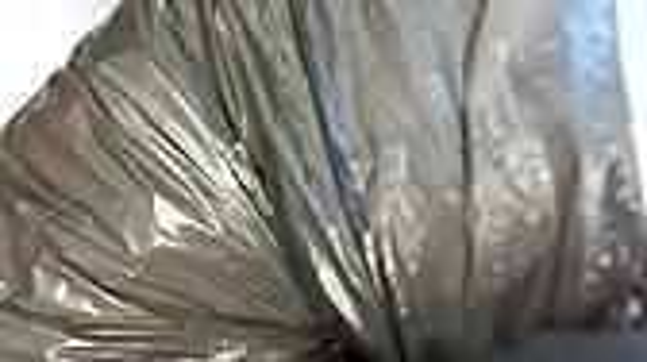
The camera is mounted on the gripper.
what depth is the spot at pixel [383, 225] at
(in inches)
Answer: Looks like 5.0 inches.
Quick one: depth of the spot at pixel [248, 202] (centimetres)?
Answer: 14.3 centimetres.
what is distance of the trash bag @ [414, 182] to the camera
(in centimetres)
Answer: 12.9 centimetres, roughly.
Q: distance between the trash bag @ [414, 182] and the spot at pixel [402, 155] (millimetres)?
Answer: Approximately 11 millimetres.
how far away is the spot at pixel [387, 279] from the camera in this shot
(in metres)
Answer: It's 0.127 metres away.
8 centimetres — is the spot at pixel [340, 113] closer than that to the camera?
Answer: no
